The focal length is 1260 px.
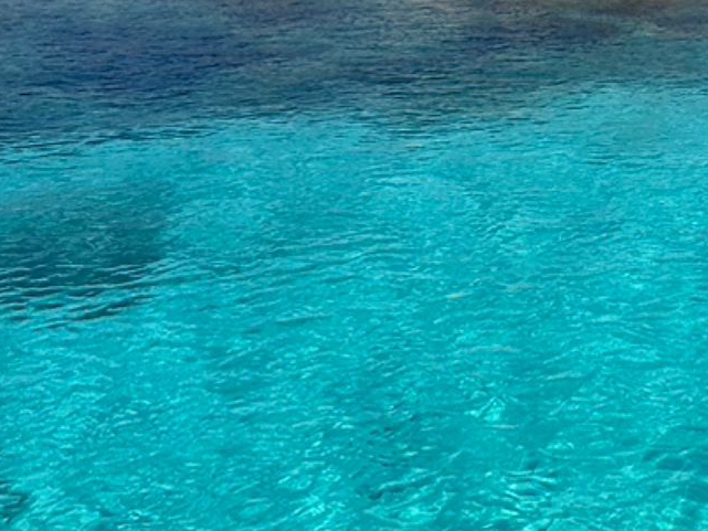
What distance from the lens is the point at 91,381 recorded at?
39.9 ft

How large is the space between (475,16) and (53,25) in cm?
1058

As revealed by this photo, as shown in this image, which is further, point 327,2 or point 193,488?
point 327,2

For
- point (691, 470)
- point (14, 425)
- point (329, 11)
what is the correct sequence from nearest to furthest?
point (691, 470)
point (14, 425)
point (329, 11)

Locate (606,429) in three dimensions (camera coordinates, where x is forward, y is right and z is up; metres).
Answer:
(10.47, 2.11, -1.38)

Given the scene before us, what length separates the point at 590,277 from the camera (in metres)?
13.5

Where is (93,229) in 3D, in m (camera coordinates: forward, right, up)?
(16.28, -3.10, 0.48)

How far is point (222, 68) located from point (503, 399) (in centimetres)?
1613

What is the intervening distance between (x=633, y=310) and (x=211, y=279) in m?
4.68

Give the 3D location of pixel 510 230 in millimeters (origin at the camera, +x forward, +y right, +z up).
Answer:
(15137, 1892, 422)

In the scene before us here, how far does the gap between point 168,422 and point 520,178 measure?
734 centimetres

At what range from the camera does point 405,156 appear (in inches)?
728

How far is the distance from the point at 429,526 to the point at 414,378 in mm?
2370

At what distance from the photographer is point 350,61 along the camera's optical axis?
25.8 m

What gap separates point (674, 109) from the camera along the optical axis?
20247mm

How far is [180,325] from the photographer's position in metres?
13.2

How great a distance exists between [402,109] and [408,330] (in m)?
9.36

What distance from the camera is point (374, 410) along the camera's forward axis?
11.2m

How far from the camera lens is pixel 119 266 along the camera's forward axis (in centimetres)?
1492

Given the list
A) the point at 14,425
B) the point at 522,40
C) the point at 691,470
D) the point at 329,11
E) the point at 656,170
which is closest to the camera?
the point at 691,470

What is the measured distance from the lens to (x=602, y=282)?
13.3m

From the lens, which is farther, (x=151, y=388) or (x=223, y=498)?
(x=151, y=388)

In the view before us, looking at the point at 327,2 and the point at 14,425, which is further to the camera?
the point at 327,2
